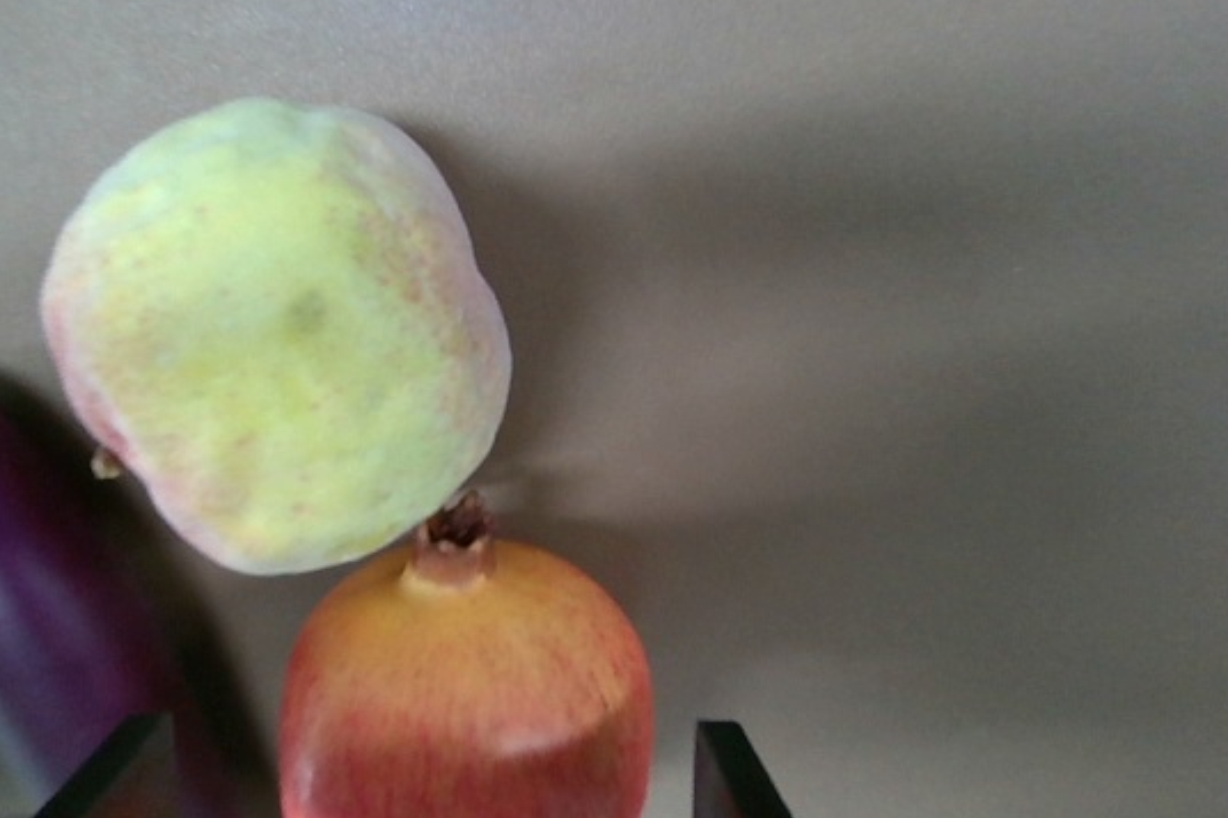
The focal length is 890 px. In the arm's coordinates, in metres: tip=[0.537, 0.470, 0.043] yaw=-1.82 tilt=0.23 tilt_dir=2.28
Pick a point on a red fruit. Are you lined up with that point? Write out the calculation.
Red fruit: pixel (466, 711)
Spot straight below the gripper: (442, 741)
Error right in the picture ≈ 0.006 m
Error up in the picture ≈ 0.014 m
Picture right, in the arm's axes = (cos(yaw), sin(yaw)) = (cos(-1.82), sin(-1.82)) = (-0.247, -0.969)
Picture up, in the arm's axes = (-sin(yaw), cos(yaw)) = (0.969, -0.247)
Move = error right * picture right + error up * picture up = 0.006 * (-0.247, -0.969) + 0.014 * (0.969, -0.247) = (0.012, -0.009) m
Target = tip + move = (0.537, 0.470) + (0.012, -0.009) = (0.549, 0.461) m
Length of the move = sqrt(0.012^2 + (-0.009)^2) = 0.015 m
Lined up (within 0.02 m)? 0.015 < 0.02, so yes
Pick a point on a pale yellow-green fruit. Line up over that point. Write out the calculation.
Pale yellow-green fruit: pixel (273, 321)
Spot straight below the gripper: (442, 741)
Error right in the picture ≈ -0.020 m
Error up in the picture ≈ 0.082 m
Picture right, in the arm's axes = (cos(yaw), sin(yaw)) = (cos(-1.82), sin(-1.82)) = (-0.247, -0.969)
Picture up, in the arm's axes = (-sin(yaw), cos(yaw)) = (0.969, -0.247)
Move = error right * picture right + error up * picture up = -0.020 * (-0.247, -0.969) + 0.082 * (0.969, -0.247) = (0.084, -0.001) m
Target = tip + move = (0.537, 0.470) + (0.084, -0.001) = (0.621, 0.469) m
Length of the move = sqrt(0.084^2 + (-0.001)^2) = 0.084 m
Lined up before moving (within 0.02 m)? 0.084 >= 0.02, so no
